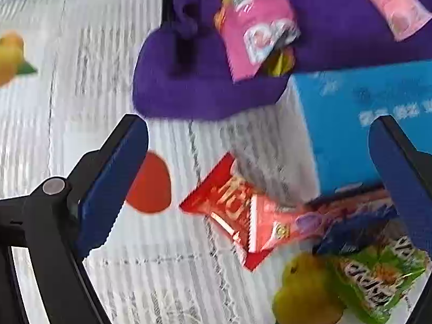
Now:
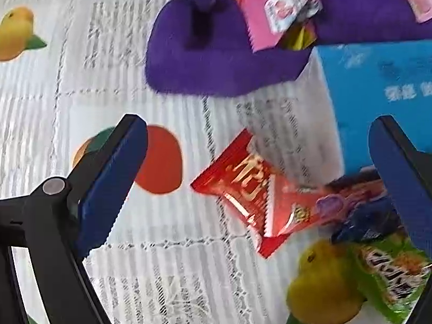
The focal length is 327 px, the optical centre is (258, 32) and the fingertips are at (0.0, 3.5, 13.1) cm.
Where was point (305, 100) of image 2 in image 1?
[284, 125]
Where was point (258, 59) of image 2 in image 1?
[238, 88]
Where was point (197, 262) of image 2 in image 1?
[188, 276]
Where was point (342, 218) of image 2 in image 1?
[321, 233]
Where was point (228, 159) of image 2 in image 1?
[213, 180]
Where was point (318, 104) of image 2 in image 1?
[296, 130]
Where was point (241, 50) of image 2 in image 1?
[222, 79]
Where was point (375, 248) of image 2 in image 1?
[352, 260]
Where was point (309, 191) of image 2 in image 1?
[289, 209]
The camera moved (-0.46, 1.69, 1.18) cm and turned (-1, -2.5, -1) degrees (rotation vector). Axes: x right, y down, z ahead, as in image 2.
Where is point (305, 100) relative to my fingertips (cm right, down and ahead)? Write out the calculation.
In image 1: (284, 125)
Lens distortion: small
With the camera's turn undone = (284, 125) rotated by (1, 2.5, 1) degrees = (297, 120)
Parallax in y = 120 − 100 = 20 px
Pixels from centre = 120 − 32 = 88 px
Depth = (focal length × move down − pixels from centre × move ahead) ÷ parallax = (327 × 1.69 − 88 × 1.18) ÷ 20 = (552.63 − 103.84) ÷ 20 = 448.79 ÷ 20 = 22.4 cm
Right of the camera ≈ 3.3 cm
Down from the camera ≈ 4.8 cm
From the fingertips = (right, down, depth) − fingertips = (3.3, 4.8, 22.4) − (0.0, 3.5, 13.1) = (3.3, 1.3, 9.3) cm
Would closing now pinch that exact spot? no
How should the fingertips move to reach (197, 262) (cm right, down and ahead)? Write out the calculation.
In image 1: (188, 276)
Lens distortion: too large to triangulate
Depth by eye ≈ 16.6 cm
Right of the camera ≈ -3.9 cm
Down from the camera ≈ 14.6 cm
From the fingertips = (right, down, depth) − fingertips = (-3.9, 14.6, 16.6) − (0.0, 3.5, 13.1) = (-3.9, 11.1, 3.5) cm
Would closing now pinch that exact spot? no
